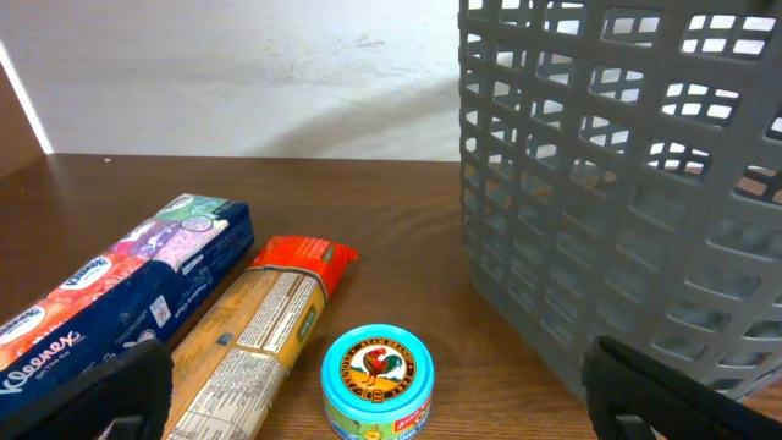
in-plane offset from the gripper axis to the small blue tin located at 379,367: left: 0.8 cm, then down: 12.6 cm
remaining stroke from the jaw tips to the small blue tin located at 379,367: 11.8 cm
